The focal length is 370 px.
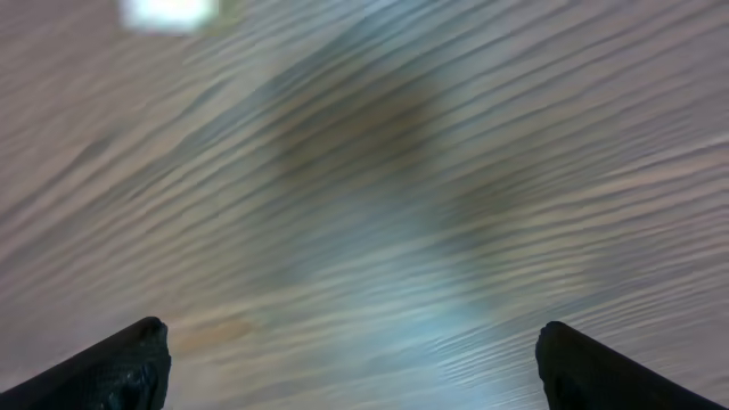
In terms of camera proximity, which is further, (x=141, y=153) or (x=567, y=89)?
(x=141, y=153)

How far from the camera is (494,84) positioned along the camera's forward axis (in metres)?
0.18

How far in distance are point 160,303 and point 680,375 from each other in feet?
1.12

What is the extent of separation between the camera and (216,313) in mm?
238

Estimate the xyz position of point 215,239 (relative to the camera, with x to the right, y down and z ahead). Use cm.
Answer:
(-8.7, 2.2, 22.0)

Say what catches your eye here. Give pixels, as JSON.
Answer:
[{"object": "pale cube", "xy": [169, 11]}]

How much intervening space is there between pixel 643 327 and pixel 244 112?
0.888ft

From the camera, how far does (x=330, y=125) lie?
19.4cm

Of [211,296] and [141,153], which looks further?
[211,296]

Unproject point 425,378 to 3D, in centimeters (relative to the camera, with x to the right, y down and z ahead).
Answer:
(4.4, 11.9, 25.0)

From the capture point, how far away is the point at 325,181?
205 mm

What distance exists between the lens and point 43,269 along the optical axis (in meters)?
0.23

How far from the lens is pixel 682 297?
22.0 centimetres

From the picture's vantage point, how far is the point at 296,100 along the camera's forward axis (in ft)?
0.62

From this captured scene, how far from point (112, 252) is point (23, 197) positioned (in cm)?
5.7

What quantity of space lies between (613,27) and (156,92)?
22.8 centimetres

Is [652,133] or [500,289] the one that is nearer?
[652,133]

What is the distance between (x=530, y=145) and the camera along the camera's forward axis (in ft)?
0.63
